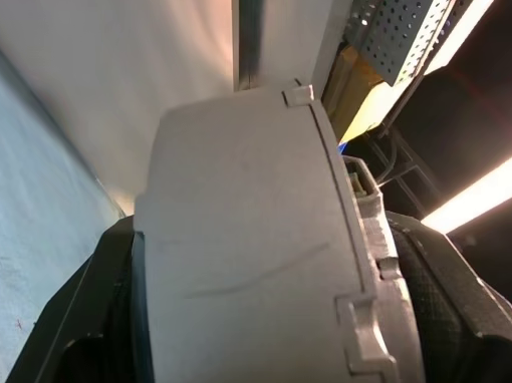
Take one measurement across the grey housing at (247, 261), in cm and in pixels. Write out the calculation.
True span ~ 4.4 cm
Edge pixels: (136, 267), (394, 254)
Span in pixels = sqrt((394 - 136)**2 + (267 - 254)**2) = 258 px
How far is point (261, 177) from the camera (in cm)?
7.0
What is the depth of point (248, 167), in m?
0.072
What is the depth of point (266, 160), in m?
0.072
